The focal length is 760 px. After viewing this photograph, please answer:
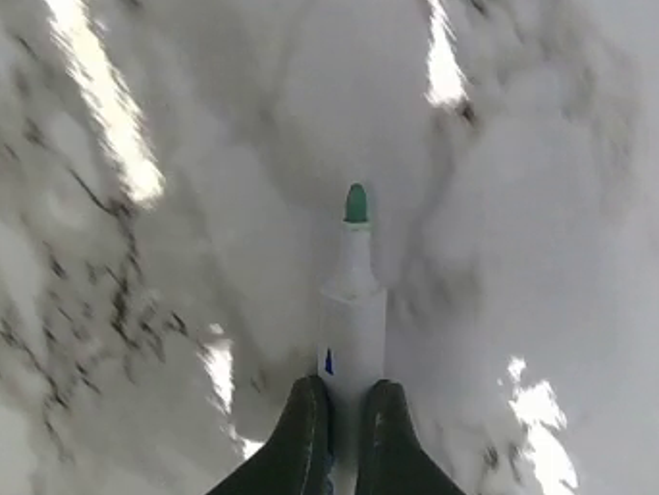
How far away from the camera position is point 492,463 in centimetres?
15.5

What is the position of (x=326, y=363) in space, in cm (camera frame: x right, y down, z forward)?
(0.0, 2.3, 14.6)

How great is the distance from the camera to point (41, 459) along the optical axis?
6.16 inches

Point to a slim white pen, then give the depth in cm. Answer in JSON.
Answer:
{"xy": [353, 272], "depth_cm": 14.1}

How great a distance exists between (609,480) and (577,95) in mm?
82

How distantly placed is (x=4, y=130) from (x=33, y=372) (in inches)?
1.85

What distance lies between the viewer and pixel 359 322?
0.141m

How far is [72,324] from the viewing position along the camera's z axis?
14.9cm

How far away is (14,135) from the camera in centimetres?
14.1

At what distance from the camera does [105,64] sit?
0.138 metres

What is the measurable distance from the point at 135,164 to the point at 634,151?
0.092 metres

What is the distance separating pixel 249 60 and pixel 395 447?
0.073 m

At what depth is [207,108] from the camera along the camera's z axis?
0.456 feet

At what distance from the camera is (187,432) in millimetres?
154

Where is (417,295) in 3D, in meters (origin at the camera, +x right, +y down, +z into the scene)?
(0.017, 0.009, 0.146)
